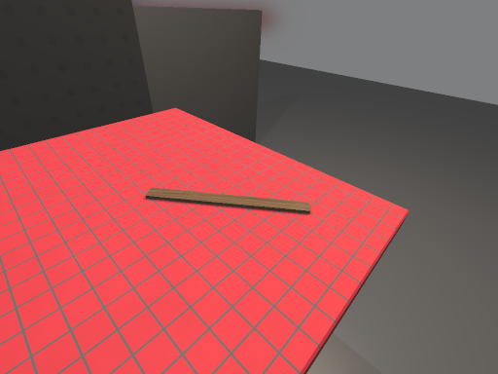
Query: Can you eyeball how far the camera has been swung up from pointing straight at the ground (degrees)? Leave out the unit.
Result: 54
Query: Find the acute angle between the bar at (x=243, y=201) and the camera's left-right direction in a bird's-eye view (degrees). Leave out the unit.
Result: 6
